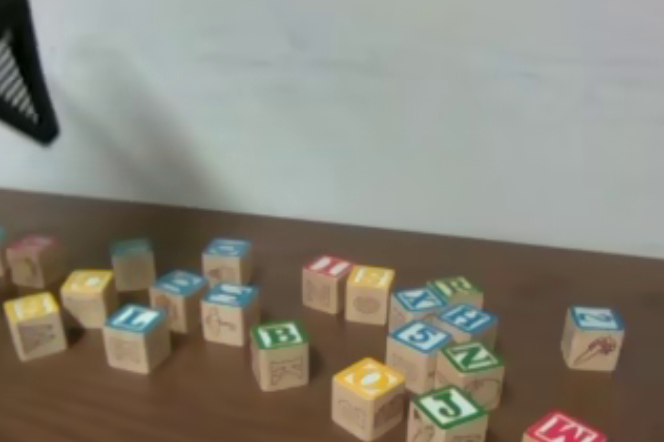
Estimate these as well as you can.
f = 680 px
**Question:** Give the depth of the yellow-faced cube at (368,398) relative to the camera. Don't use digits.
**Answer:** Three hundred sixty-four millimetres

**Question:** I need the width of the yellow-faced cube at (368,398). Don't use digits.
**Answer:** Forty millimetres

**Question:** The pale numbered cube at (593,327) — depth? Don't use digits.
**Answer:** Four hundred twenty-six millimetres

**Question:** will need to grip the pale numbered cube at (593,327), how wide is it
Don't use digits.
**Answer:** Thirty-six millimetres

